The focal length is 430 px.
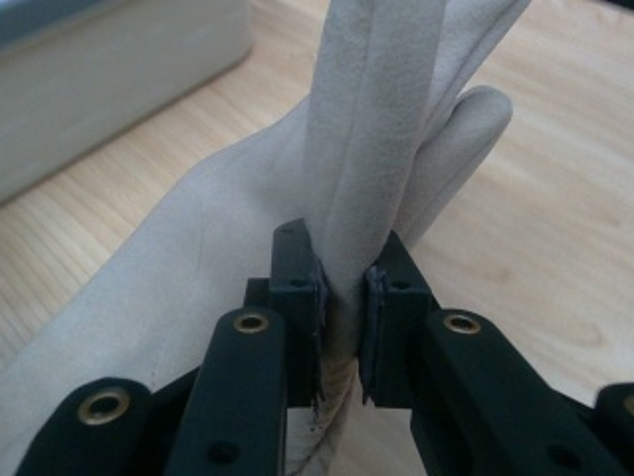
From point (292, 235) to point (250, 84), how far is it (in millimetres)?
199

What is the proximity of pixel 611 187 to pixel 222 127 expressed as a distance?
0.209m

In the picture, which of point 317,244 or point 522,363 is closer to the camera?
point 522,363

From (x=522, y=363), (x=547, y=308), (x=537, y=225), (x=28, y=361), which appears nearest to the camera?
(x=522, y=363)

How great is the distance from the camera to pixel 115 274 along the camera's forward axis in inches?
7.29

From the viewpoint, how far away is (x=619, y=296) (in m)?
0.195

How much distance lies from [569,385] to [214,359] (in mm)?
163

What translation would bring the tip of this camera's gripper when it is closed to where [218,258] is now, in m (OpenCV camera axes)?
(-0.043, 0.002, 0.070)

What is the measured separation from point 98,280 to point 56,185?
7.3cm

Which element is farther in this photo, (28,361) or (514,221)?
(514,221)

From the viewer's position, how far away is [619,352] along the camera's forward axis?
18.1cm

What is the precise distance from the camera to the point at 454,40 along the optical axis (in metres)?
0.096

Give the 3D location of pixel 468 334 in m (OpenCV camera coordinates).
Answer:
(0.024, 0.015, 0.070)

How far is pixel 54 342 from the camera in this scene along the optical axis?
0.169m

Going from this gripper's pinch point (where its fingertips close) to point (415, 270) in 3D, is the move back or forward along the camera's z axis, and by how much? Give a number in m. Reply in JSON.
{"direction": "back", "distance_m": 0.030}

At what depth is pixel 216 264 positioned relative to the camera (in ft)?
0.595

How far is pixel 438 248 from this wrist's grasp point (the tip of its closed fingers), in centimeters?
10.8

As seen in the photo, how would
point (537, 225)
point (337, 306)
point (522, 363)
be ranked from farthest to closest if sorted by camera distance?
point (537, 225), point (337, 306), point (522, 363)

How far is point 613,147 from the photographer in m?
0.245

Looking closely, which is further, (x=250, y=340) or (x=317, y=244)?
(x=317, y=244)

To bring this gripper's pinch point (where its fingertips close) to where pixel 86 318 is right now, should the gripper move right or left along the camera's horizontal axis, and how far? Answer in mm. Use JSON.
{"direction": "left", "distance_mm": 98}

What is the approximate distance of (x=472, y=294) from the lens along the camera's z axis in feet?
0.635

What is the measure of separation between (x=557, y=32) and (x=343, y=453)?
305 mm

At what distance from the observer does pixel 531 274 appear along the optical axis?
0.200m

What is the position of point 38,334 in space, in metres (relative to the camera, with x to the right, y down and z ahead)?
(-0.116, 0.040, 0.170)

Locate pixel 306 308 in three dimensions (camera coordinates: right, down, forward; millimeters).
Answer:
(-2, 13, 78)

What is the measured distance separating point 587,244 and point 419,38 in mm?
183
